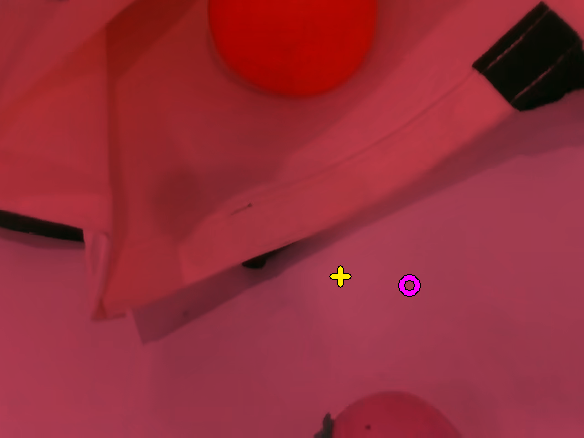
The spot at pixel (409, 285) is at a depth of 12.3 inches.
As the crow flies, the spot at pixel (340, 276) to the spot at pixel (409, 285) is 1.5 inches.
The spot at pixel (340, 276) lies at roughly 12.6 inches from the camera.
